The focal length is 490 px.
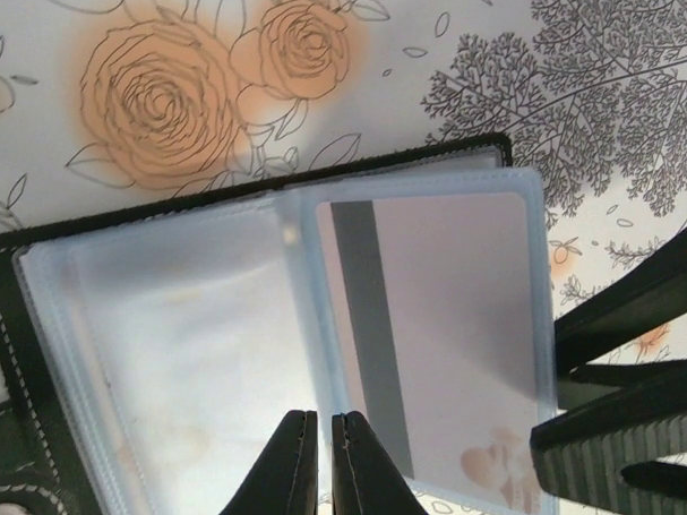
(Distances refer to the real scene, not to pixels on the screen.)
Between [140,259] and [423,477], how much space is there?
100mm

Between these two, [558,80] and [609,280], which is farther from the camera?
[609,280]

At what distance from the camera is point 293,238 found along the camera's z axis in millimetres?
141

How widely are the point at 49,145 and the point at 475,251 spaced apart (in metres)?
0.10

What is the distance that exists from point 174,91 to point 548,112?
0.12m

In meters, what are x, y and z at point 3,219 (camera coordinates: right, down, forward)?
(-0.082, -0.009, 0.113)

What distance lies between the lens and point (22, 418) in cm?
12.0

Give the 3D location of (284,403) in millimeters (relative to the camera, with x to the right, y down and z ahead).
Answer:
(-18, 44, 148)

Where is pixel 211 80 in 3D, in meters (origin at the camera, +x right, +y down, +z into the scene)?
(-0.035, -0.046, 0.126)

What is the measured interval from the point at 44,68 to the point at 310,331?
0.10m

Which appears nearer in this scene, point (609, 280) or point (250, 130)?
point (250, 130)

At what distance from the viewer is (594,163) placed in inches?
7.23

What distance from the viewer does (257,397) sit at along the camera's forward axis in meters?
0.14

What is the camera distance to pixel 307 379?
0.15 metres

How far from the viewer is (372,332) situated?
0.455 ft

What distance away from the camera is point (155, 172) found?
4.91 inches

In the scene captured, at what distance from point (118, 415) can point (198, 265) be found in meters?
0.04

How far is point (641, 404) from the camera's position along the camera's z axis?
92 millimetres

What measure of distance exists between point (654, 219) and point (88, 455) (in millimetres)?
218

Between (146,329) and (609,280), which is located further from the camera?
(609,280)

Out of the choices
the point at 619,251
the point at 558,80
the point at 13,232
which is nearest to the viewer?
the point at 13,232

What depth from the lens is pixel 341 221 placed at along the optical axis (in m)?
0.14

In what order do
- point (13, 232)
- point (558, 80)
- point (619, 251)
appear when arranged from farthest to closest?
1. point (619, 251)
2. point (558, 80)
3. point (13, 232)
